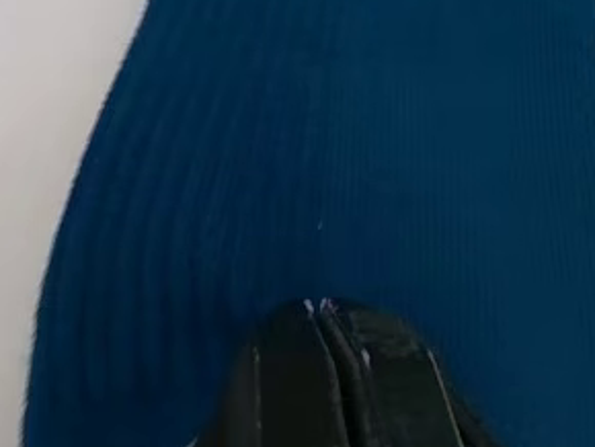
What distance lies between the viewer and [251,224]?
10.6 centimetres

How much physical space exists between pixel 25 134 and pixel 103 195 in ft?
0.07

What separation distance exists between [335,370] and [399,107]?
5.4 centimetres

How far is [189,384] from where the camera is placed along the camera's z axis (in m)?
0.09

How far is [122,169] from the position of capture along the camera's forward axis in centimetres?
11.1

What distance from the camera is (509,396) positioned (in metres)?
0.10

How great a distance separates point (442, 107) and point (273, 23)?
29 millimetres

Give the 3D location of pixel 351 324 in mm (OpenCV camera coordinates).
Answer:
(5, 11, 84)

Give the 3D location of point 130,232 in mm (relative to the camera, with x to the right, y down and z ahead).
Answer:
(-22, 1, 104)

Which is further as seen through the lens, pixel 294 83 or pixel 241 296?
pixel 294 83

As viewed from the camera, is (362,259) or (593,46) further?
(593,46)

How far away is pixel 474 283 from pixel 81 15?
82mm

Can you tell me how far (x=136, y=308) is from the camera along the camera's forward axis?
0.321 ft

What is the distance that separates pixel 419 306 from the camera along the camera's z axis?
0.331 feet

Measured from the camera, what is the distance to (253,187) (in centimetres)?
10.9

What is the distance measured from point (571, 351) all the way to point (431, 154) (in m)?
0.03

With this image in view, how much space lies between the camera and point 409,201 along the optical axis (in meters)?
0.11

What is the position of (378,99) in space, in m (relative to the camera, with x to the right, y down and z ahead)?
(0.011, -0.018, 0.120)

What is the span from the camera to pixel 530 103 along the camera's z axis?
12.5 centimetres

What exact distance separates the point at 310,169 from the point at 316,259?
0.047 feet
